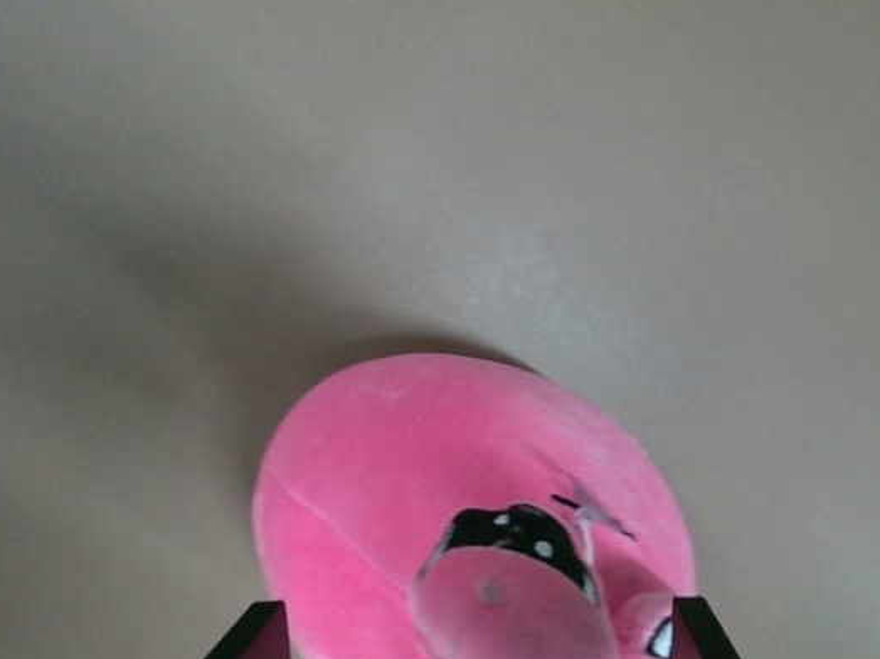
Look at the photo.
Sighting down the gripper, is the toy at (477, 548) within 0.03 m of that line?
Yep

